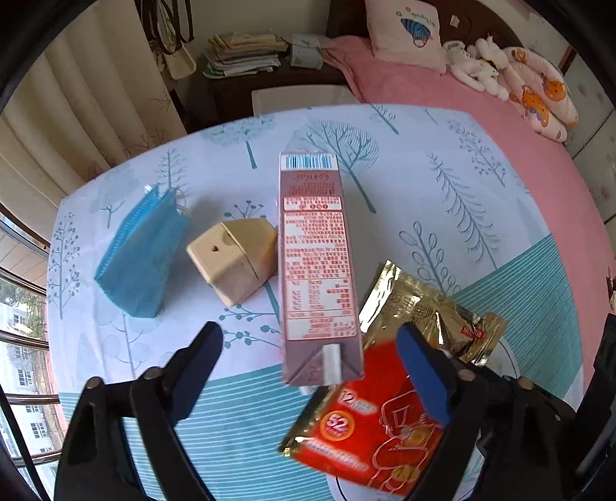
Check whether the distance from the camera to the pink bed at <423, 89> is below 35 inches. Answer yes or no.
Yes.
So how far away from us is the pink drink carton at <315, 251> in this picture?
About 4.7 inches from the camera.
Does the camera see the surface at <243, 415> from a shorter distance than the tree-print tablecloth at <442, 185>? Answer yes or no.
Yes.
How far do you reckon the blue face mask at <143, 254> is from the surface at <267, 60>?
Straight line: 30.7 inches.
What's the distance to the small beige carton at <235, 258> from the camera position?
Maybe 4.3 inches.
